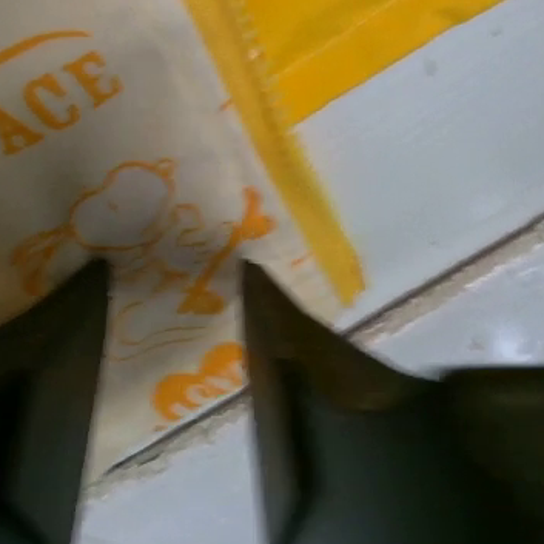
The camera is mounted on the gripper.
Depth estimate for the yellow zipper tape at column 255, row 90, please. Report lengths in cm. 12.1 centimetres
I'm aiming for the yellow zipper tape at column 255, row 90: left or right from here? Right
